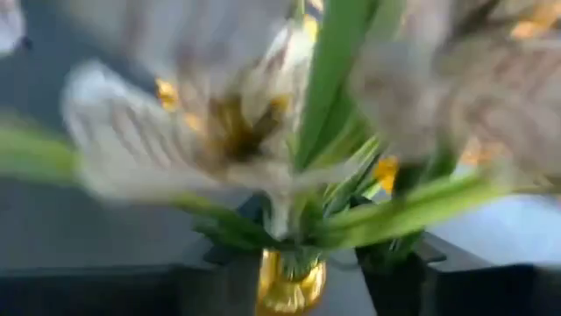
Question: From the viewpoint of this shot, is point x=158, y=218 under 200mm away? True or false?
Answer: False

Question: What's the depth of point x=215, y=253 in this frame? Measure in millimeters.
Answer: 64mm or so.

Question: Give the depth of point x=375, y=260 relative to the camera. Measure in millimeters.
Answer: 83mm.

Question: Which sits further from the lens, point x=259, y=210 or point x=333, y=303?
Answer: I'd go with point x=333, y=303.

